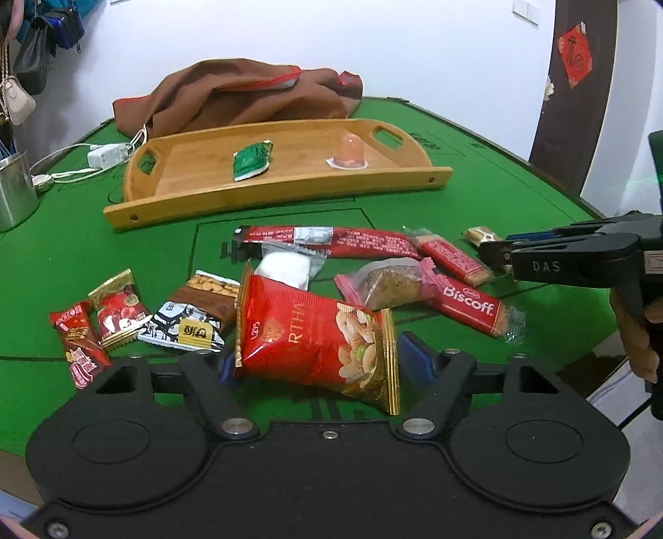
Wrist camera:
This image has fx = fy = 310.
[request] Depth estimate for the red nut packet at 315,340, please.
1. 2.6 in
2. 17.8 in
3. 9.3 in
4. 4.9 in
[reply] 4
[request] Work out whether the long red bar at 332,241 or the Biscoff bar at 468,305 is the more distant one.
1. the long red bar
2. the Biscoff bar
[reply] 1
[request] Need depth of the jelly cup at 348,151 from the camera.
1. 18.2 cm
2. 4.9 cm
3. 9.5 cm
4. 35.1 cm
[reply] 4
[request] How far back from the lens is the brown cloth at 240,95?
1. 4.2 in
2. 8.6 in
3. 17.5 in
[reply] 3
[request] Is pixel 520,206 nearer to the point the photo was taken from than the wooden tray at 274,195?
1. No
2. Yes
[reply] 1
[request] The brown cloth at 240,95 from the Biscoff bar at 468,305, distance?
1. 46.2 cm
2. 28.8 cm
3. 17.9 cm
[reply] 1
